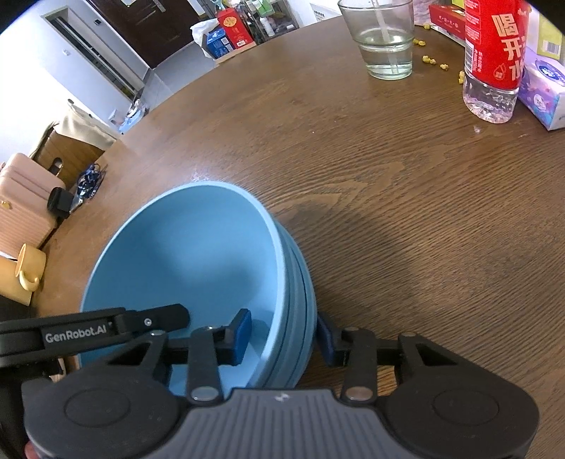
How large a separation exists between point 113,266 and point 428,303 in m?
0.23

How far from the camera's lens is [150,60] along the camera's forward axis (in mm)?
3128

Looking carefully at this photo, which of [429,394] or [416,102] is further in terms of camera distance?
[416,102]

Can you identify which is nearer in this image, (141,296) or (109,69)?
(141,296)

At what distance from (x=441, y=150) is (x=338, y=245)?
140mm

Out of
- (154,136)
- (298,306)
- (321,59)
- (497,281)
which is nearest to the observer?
(298,306)

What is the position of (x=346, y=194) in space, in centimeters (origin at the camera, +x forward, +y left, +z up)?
(22.7, -5.6, 5.5)

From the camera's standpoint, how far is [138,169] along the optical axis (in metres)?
0.40

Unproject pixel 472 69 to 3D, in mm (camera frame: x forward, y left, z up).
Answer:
(156, -183, 181)

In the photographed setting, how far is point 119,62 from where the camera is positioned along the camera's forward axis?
8.207 ft

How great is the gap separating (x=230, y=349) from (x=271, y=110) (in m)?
0.31

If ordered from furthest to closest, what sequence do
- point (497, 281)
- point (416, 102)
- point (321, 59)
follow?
point (321, 59) → point (416, 102) → point (497, 281)

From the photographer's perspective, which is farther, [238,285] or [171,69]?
[171,69]

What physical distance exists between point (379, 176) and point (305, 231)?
0.09 metres

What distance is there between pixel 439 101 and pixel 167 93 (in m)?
3.21

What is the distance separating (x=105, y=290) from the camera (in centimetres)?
15.1

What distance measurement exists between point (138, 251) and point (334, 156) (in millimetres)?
197

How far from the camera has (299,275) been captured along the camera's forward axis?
114 mm

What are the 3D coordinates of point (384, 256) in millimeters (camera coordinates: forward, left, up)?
(195, -78, -1)

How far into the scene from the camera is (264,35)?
139.1cm

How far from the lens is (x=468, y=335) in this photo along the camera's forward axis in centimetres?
15.0

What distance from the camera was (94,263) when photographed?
358 millimetres

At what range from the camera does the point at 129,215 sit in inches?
13.90
